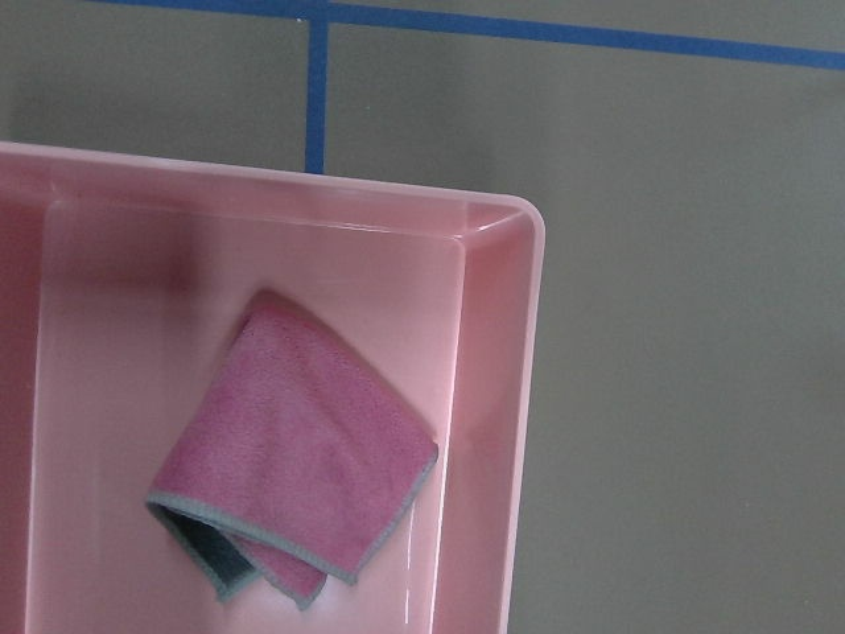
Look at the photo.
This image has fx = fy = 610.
<question>What's the folded pink cloth's width?
A: 0.07 meters
B: 0.12 meters</question>
<answer>B</answer>
<question>If I'm looking through this camera, how far away is the pink bin?
A: 0.28 meters
B: 0.05 meters
C: 0.08 meters
D: 0.15 meters</question>
<answer>A</answer>
<question>Could you work out the distance between the pink bin seen at x=495, y=396 and the folded pink cloth seen at x=295, y=457?
A: 0.05 meters
B: 0.24 meters
C: 0.11 meters
D: 0.02 meters</question>
<answer>C</answer>
